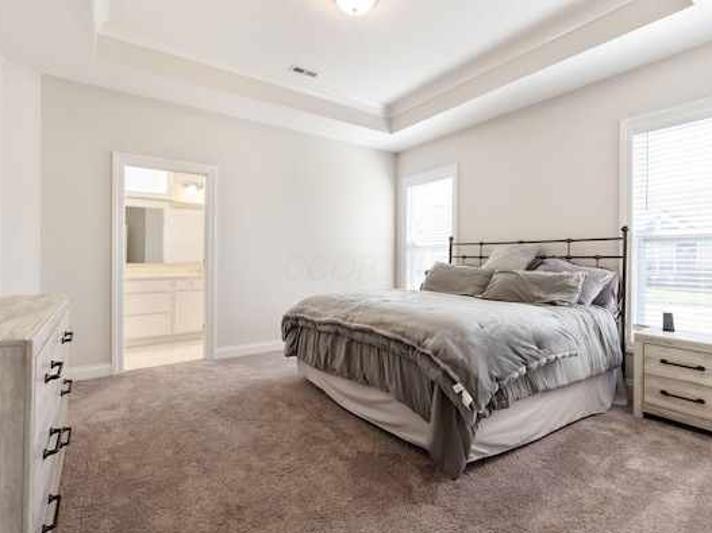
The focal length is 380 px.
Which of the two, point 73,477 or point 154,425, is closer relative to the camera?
point 73,477

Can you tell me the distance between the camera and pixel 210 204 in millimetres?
4105

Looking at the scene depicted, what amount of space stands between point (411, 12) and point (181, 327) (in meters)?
4.54

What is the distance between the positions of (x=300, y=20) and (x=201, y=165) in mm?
1828

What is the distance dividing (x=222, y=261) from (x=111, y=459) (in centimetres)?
239

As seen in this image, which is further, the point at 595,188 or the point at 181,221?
the point at 181,221

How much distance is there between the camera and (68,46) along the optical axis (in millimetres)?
2890

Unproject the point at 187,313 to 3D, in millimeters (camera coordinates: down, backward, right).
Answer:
(642, -5246, -2286)

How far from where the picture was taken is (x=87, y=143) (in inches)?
139

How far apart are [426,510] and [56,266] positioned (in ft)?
11.8

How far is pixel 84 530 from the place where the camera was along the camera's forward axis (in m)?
1.53

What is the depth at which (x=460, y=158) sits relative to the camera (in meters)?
4.58

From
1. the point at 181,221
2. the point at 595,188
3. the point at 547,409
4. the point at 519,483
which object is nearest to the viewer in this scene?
the point at 519,483

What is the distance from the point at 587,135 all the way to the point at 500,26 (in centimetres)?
123

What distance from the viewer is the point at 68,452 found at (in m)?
2.14

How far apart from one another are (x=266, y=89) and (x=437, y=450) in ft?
11.9

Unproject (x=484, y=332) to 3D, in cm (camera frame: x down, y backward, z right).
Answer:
(34, -195, 67)

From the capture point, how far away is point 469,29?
298 centimetres

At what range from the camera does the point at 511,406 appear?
2.03 meters

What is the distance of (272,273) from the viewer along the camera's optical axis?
4554 millimetres

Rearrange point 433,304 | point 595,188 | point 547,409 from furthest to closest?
point 595,188
point 433,304
point 547,409

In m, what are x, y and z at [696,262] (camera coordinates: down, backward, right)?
(-0.03, -2.65, 2.46)

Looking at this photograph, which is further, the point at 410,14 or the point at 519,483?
the point at 410,14
